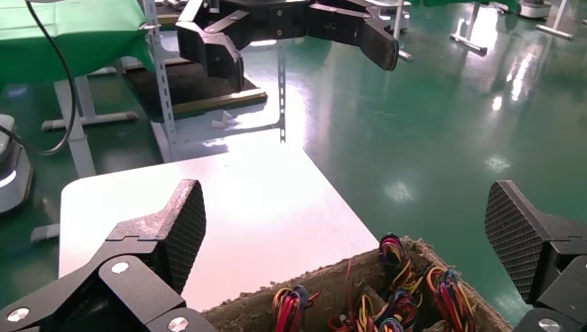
Is the bundles @ (389,314) out past 90 centimetres from the camera?
Answer:
Nope.
What is the depth value of pixel (145,130)? Roughly is fine. Write numbers in words.
Answer:
Two hundred forty-six centimetres.
Estimate depth: pixel (115,42). Roughly is fine. Write numbers in words.
Answer:
One hundred thirty-two centimetres.
Say the depth of pixel (470,29). Roughly is fine. Write numbers in words.
Answer:
Four hundred thirty-four centimetres.
